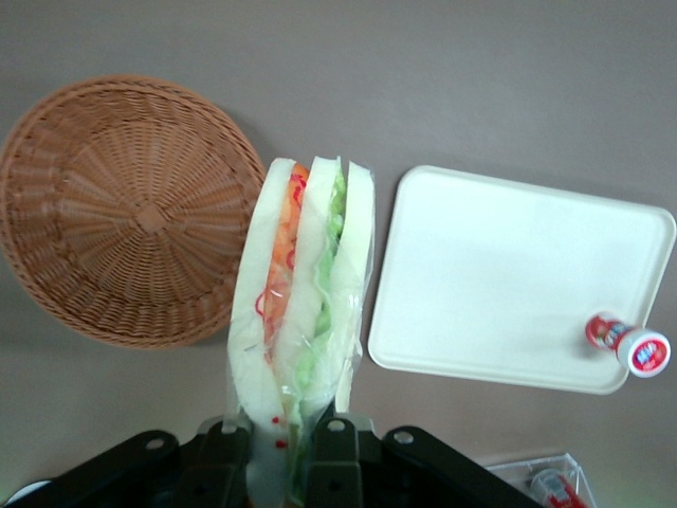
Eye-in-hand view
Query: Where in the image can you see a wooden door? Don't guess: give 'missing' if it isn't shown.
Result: missing
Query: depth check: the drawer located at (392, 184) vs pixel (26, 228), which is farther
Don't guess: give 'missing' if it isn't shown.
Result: missing
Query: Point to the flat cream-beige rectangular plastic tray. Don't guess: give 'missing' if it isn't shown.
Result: (508, 275)
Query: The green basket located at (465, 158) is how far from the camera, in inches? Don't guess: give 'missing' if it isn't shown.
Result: missing
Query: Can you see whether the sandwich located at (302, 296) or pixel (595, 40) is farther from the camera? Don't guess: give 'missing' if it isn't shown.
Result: Pixel (595, 40).
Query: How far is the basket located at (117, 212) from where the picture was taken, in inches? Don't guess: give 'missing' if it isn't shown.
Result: 18.6 inches.
